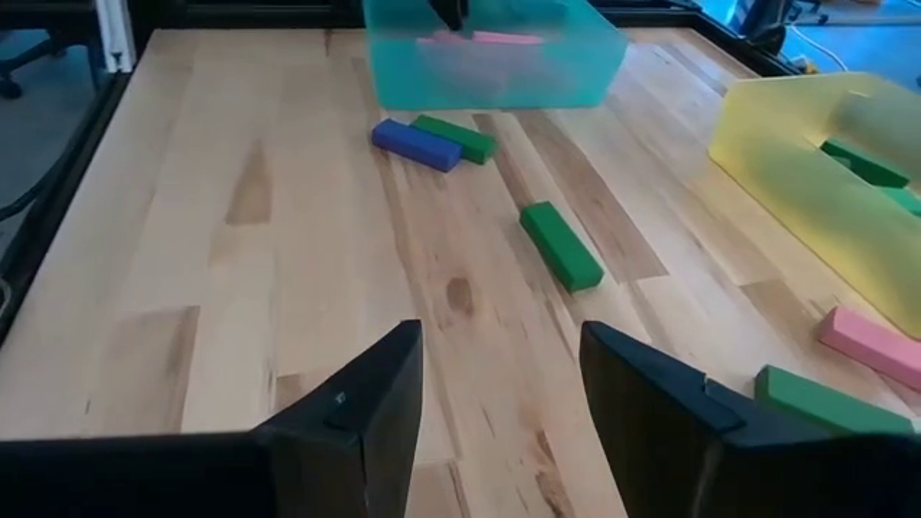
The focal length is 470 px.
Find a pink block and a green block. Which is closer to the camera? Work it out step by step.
Pink block: at (884, 350), depth ≈ 28.2 cm
Green block: at (570, 261), depth ≈ 31.2 cm
Comparison: 28.2 < 31.2
Answer: pink block
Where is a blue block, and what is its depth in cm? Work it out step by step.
Location: (397, 137)
Opposite edges: (374, 129), (458, 160)
Apparent span = sqrt((458 - 374)^2 + (160 - 129)^2) = 90 px
True span ≈ 7.7 cm
Distance from the camera = focal length * true span / apparent span = 470 * 7.7 / 90 = 40.2 cm
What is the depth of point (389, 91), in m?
0.44
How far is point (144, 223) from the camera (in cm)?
31.9
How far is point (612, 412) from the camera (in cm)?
8.9
